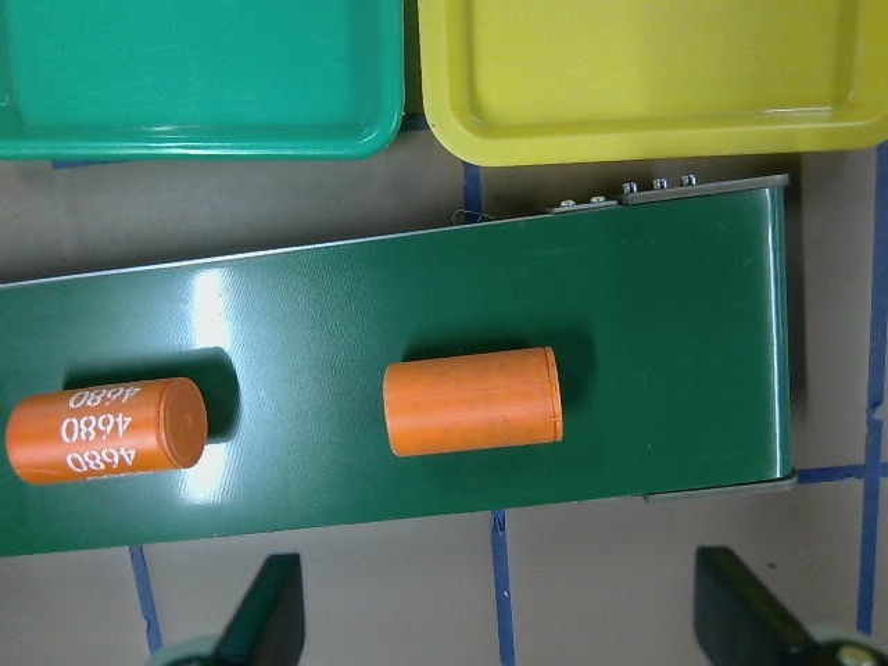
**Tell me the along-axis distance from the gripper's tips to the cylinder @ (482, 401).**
14.0 cm

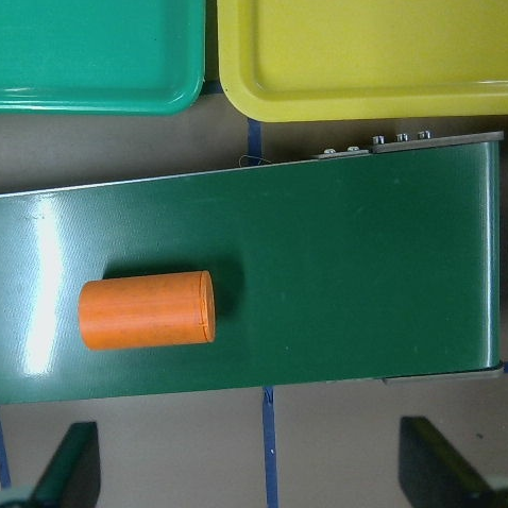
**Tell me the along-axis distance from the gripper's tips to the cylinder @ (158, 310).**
14.4 cm

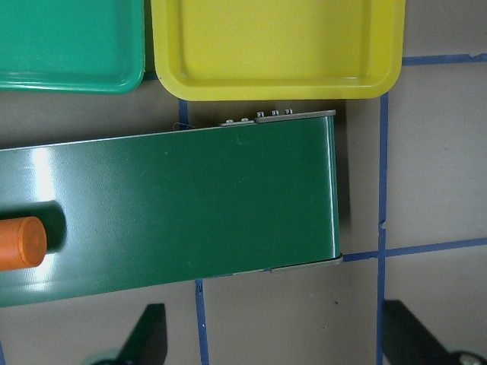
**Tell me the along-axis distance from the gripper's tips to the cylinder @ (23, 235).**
14.6 cm

